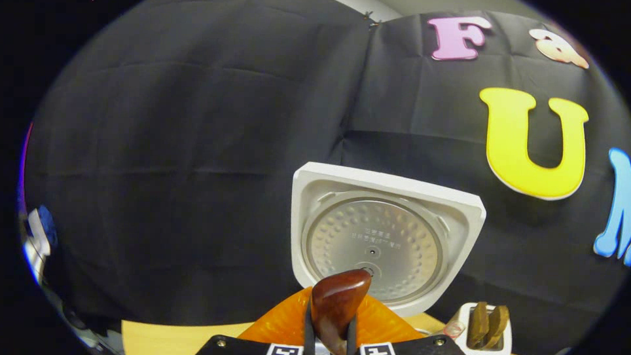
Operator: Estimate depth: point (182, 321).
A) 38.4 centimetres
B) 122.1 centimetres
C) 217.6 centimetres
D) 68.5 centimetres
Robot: D
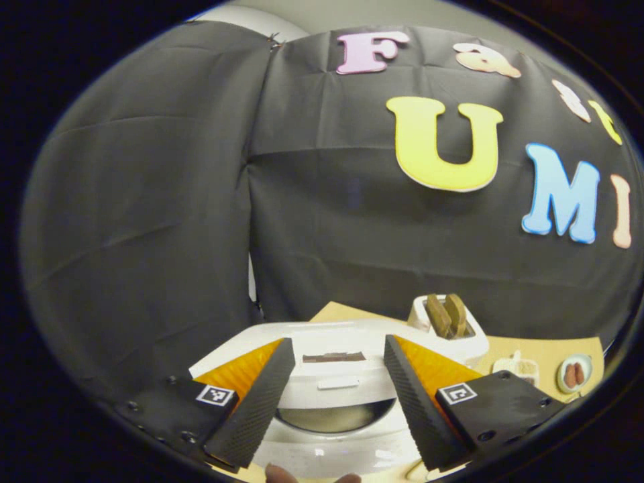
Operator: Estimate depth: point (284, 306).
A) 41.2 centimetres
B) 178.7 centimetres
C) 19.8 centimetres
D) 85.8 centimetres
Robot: D
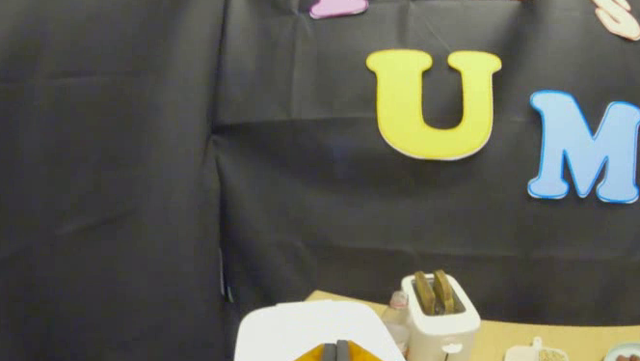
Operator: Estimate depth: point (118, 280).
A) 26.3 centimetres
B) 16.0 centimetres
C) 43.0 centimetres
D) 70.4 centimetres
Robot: D
